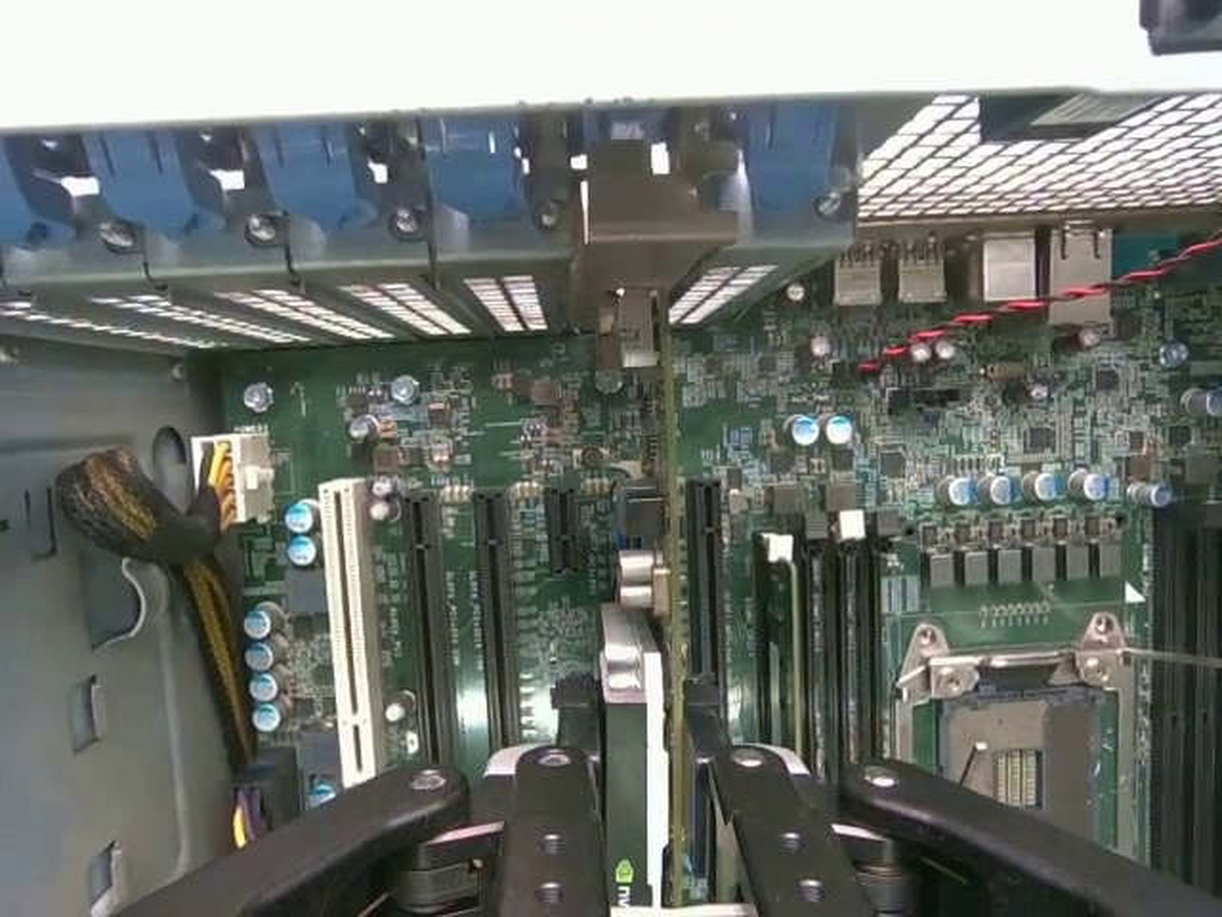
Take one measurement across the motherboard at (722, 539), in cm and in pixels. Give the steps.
True span ≈ 26.5 cm
Edges: (275, 514), (1152, 564)
Span in pixels = √((1152 - 275)² + (564 - 514)²) = 878 px
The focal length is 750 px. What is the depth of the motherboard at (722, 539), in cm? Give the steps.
Depth = focal length · true span / span in pixels = 750 · 26.5 / 878 = 22.6 cm
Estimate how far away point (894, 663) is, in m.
0.23
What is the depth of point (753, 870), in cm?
7.7
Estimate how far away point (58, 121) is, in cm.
6.5
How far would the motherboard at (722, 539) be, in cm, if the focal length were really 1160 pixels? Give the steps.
Depth = focal length · true span / span in pixels = 1160 · 26.5 / 878 = 35.0 cm
